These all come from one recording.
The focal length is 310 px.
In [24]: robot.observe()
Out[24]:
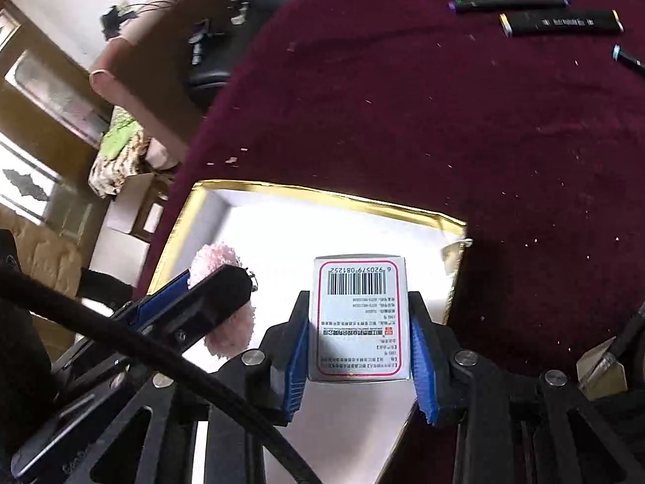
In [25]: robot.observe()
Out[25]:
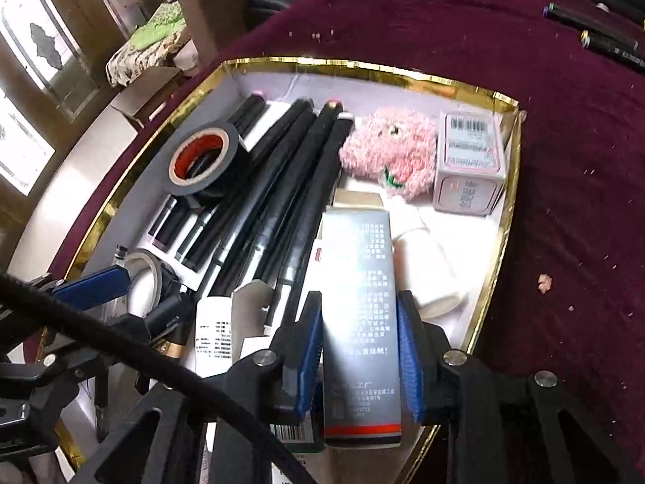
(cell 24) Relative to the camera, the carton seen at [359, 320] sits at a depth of 4 in.
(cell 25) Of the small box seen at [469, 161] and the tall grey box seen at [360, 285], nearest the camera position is the tall grey box.
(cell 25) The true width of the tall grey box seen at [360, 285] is 1 in.
